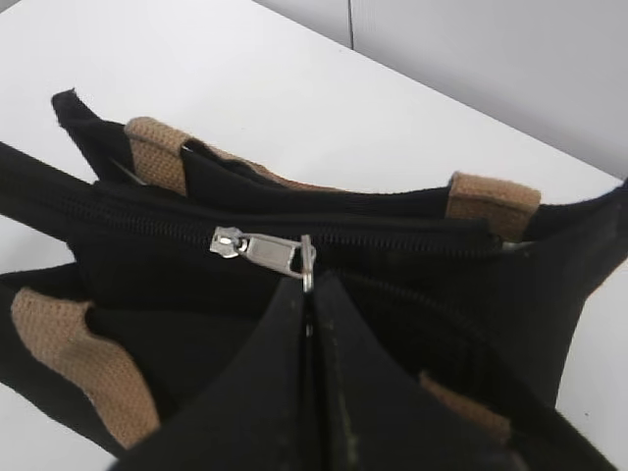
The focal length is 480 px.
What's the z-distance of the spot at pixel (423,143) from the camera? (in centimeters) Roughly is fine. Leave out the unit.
41
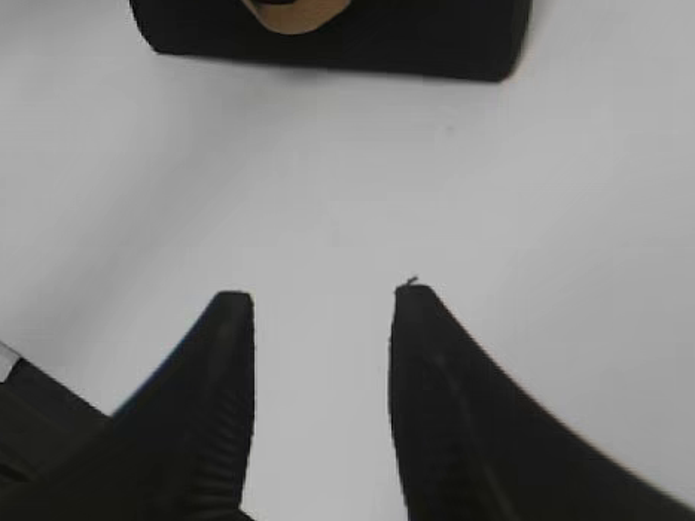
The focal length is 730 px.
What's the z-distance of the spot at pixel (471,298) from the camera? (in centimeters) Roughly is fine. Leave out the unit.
39
